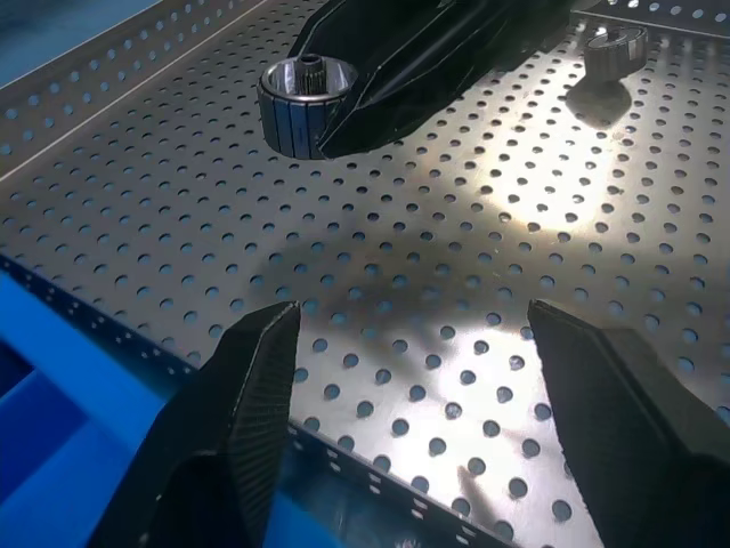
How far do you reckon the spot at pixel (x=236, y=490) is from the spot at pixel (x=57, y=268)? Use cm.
I'd say 22.0 centimeters.
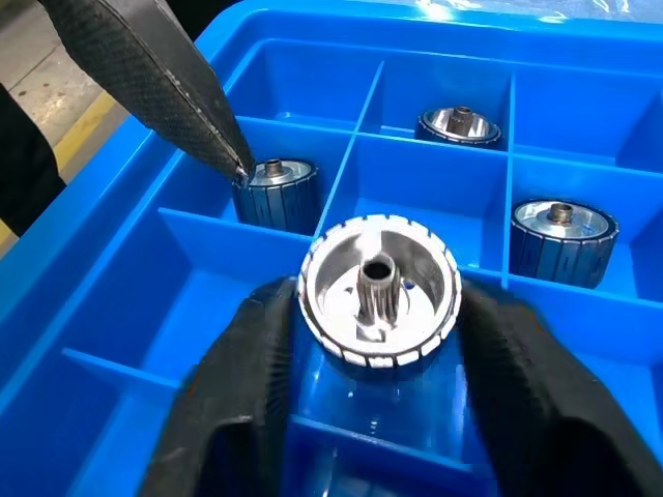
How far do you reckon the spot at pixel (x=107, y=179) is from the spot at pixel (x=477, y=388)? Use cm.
I'd say 11.2 centimeters.
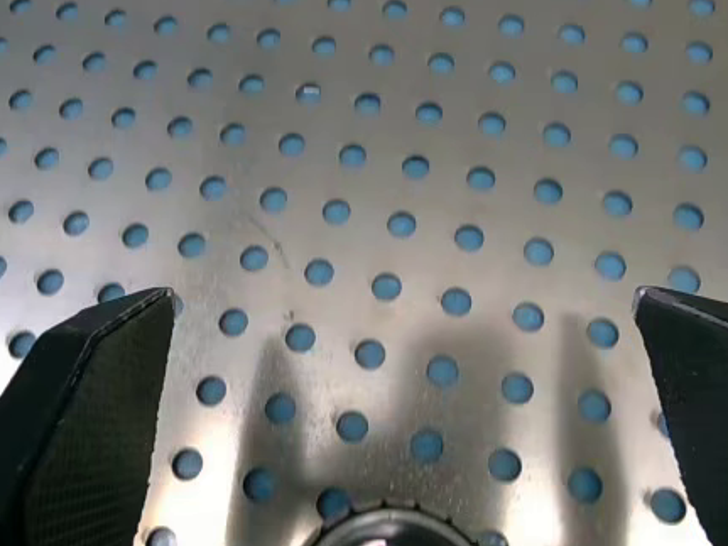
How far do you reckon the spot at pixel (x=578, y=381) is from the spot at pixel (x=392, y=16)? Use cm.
I'd say 11.1 centimeters.
